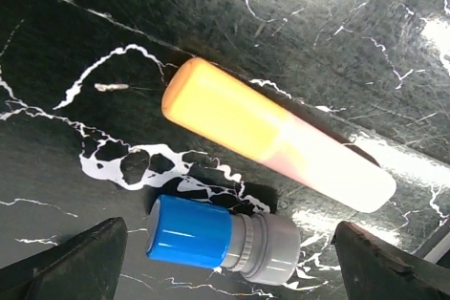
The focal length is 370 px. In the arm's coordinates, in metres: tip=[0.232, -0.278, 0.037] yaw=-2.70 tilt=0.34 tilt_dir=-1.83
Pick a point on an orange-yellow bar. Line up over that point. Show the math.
Orange-yellow bar: pixel (206, 100)
Where the gripper would land: (219, 188)
Error right in the image: about -0.007 m
Error up in the image: about 0.051 m
Image right, in the arm's axes = (cos(yaw), sin(yaw)) = (cos(-2.70), sin(-2.70)) = (-0.904, -0.427)
Image up, in the arm's axes = (-sin(yaw), cos(yaw)) = (0.427, -0.904)
Move = error right * image right + error up * image up = -0.007 * (-0.904, -0.427) + 0.051 * (0.427, -0.904) = (0.028, -0.043) m
New position = tip + move = (0.232, -0.278) + (0.028, -0.043) = (0.260, -0.321) m
Distance to move = sqrt(0.028^2 + (-0.043)^2) = 0.051 m
Lined up before moving (within 0.02 m)? 0.051 >= 0.02, so no
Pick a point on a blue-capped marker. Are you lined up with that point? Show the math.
Blue-capped marker: pixel (191, 232)
Where the gripper would land: (219, 188)
Error right in the image: about -0.015 m
Error up in the image: about -0.006 m
Image right, in the arm's axes = (cos(yaw), sin(yaw)) = (cos(-2.70), sin(-2.70)) = (-0.904, -0.427)
Image up, in the arm's axes = (-sin(yaw), cos(yaw)) = (0.427, -0.904)
Move = error right * image right + error up * image up = -0.015 * (-0.904, -0.427) + (-0.006) * (0.427, -0.904) = (0.011, 0.012) m
New position = tip + move = (0.232, -0.278) + (0.011, 0.012) = (0.243, -0.266) m
Distance to move = sqrt(0.011^2 + 0.012^2) = 0.016 m
Lined up (within 0.02 m)? 0.016 < 0.02, so yes
